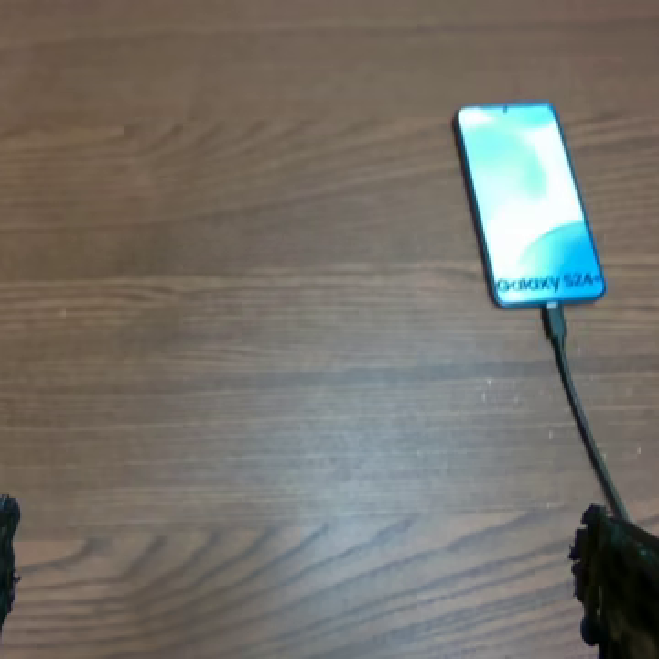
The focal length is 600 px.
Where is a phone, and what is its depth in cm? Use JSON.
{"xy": [539, 246], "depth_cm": 39.9}
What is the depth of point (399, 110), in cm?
44.5
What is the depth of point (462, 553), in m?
0.339
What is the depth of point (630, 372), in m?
0.379
